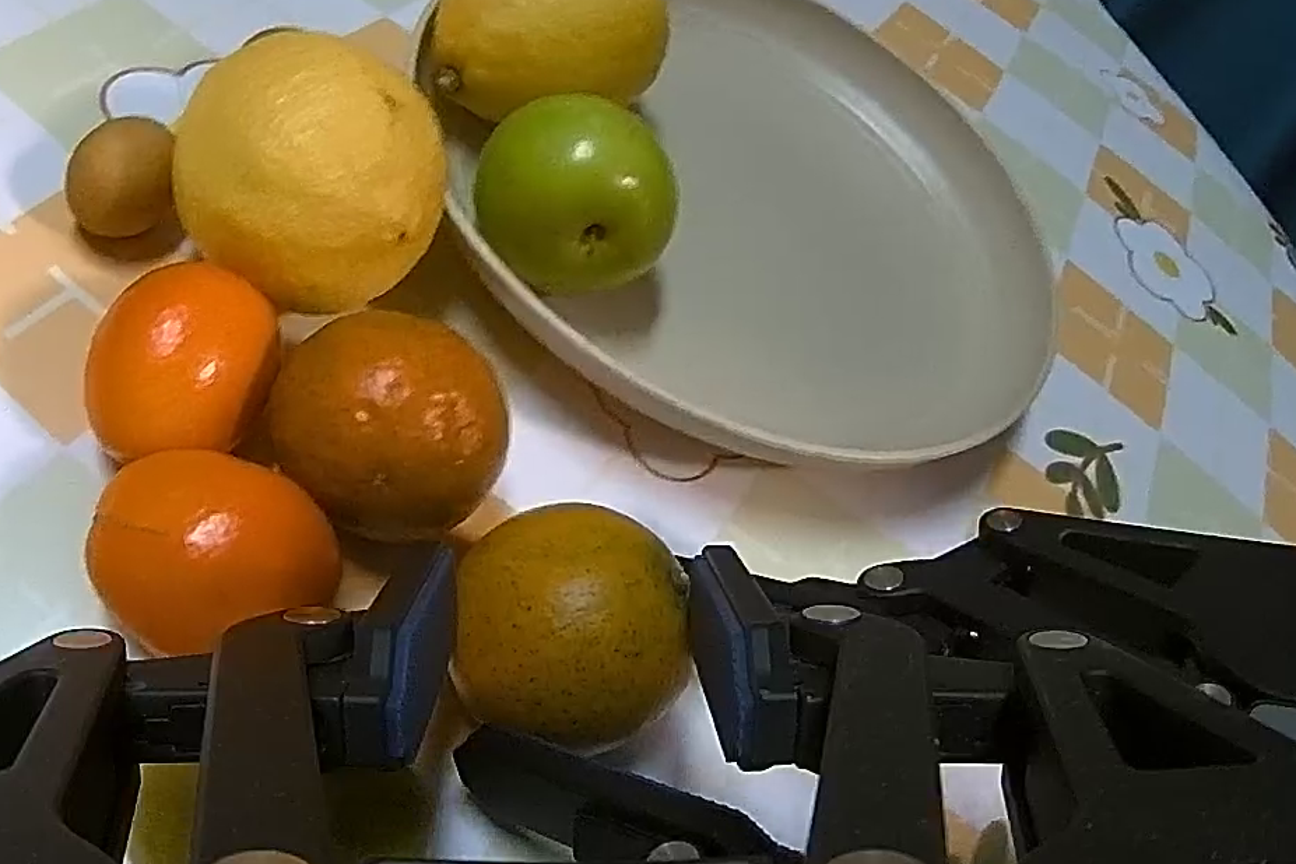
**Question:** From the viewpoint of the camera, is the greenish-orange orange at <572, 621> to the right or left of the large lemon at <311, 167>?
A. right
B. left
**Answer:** A

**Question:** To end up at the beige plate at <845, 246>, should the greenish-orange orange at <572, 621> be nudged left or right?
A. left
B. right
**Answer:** B

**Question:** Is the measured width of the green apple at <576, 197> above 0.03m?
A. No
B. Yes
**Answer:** B

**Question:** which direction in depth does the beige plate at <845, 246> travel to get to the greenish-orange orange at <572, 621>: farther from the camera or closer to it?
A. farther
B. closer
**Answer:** B

